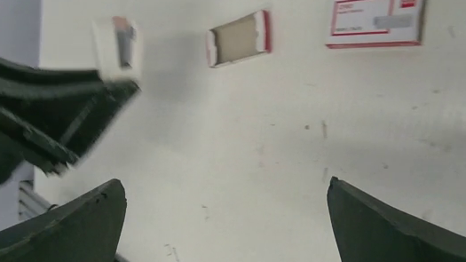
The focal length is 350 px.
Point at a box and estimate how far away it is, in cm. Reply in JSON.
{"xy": [383, 17], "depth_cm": 24.2}
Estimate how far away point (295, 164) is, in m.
0.308
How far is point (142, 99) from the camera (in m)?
0.452
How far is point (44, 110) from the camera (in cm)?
26.9
